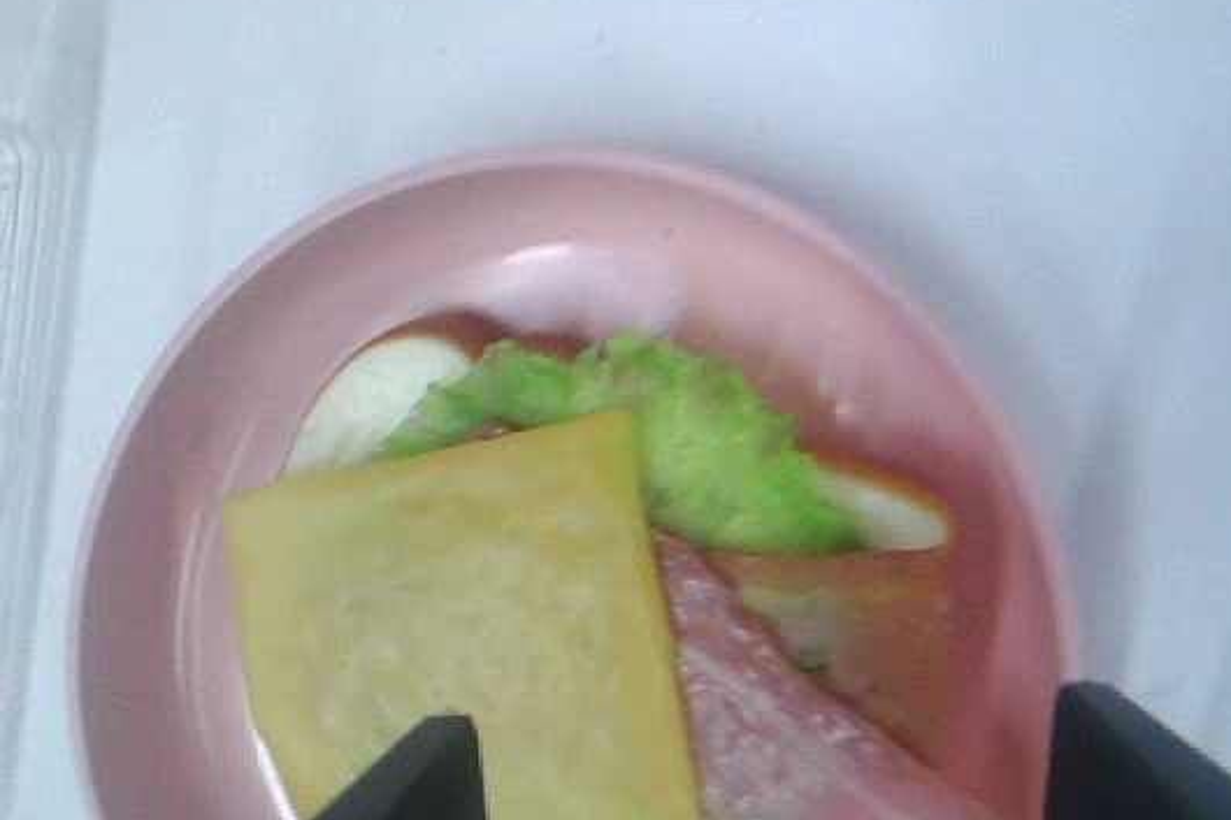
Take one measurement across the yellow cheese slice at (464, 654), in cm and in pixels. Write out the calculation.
Physical size ≈ 8.8 cm
Opposite edges: (252, 695), (666, 617)
Apparent size = √((666 - 252)² + (695 - 617)²) = 421 px
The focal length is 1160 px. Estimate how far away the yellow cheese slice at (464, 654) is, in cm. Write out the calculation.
Distance = focal length · physical size / apparent size = 1160 · 8.8 / 421 = 24.2 cm
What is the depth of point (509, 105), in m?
0.254
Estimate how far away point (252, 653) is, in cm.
23.6
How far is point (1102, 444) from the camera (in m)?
0.243
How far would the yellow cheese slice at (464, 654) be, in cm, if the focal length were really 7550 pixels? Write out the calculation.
Distance = focal length · physical size / apparent size = 7550 · 8.8 / 421 = 157.8 cm
